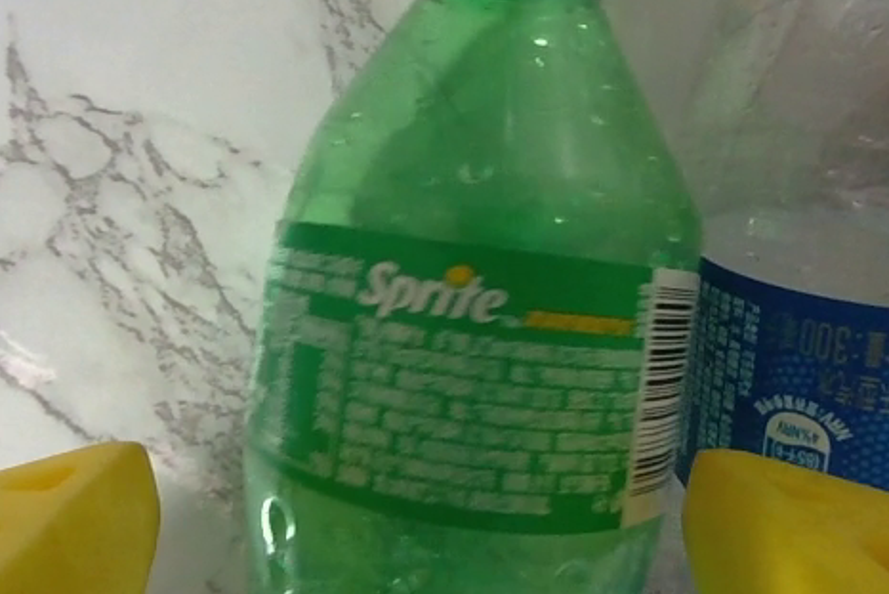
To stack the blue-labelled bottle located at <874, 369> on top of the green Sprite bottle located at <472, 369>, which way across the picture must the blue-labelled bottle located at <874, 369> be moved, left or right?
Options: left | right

left

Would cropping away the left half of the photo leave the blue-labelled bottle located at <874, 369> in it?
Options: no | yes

yes

